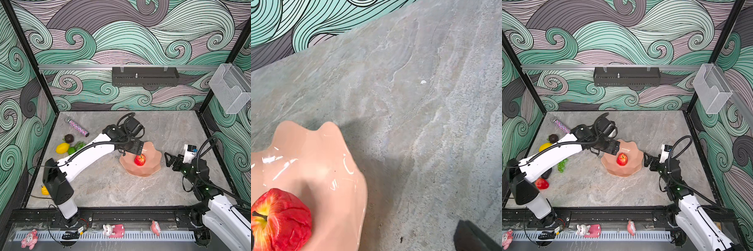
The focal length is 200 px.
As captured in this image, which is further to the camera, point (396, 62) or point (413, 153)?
point (396, 62)

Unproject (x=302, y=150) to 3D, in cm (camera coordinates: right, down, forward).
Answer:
(-11.2, 3.6, 30.1)

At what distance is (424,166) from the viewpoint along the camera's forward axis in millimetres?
259

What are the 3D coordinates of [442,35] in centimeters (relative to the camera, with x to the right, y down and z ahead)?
(11.6, -15.1, 37.6)

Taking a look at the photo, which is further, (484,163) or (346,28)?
(346,28)

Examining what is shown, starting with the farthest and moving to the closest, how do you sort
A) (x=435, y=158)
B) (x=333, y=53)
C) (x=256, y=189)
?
(x=333, y=53), (x=256, y=189), (x=435, y=158)

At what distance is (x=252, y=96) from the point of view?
0.553m

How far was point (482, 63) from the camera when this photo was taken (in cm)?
31.1

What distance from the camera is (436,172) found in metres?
0.251

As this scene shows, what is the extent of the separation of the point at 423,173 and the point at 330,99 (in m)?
0.232

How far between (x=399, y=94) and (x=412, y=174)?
131mm

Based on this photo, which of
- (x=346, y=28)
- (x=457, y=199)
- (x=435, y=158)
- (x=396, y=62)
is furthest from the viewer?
(x=346, y=28)

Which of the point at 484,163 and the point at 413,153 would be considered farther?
the point at 413,153

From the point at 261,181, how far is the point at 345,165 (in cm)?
15.9

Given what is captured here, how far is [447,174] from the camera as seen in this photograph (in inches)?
9.63

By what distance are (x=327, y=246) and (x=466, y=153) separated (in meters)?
0.188

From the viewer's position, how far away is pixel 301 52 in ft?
1.898

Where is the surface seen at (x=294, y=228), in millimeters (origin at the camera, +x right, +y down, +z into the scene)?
(-92, 107, 224)

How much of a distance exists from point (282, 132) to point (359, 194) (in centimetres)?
16.9

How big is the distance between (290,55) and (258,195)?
0.432 m

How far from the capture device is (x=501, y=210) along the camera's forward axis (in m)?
0.210

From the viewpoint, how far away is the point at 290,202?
233 mm

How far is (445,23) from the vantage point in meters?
0.391
